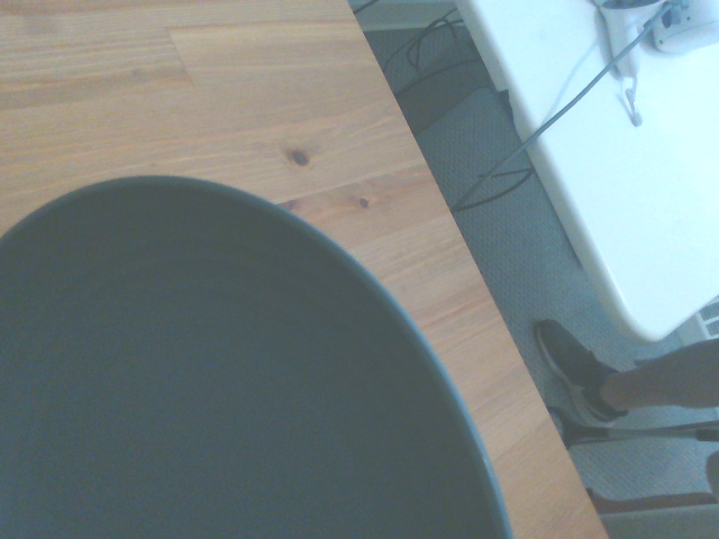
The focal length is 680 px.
Let me know the depth of the white tabletop near 583,168. I need it in m.
Answer: Approximately 0.679 m.
i need the depth for the surface at 609,208
I need it in m.
Answer: Maybe 0.680 m.
Is the distance from the camera to the surface at 560,36 smaller than the distance from the camera to the surface at 552,448? Answer yes or no.
Answer: no
